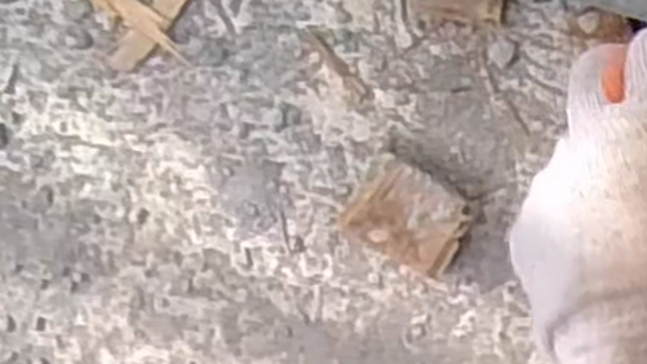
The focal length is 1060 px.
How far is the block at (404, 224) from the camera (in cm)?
43.1
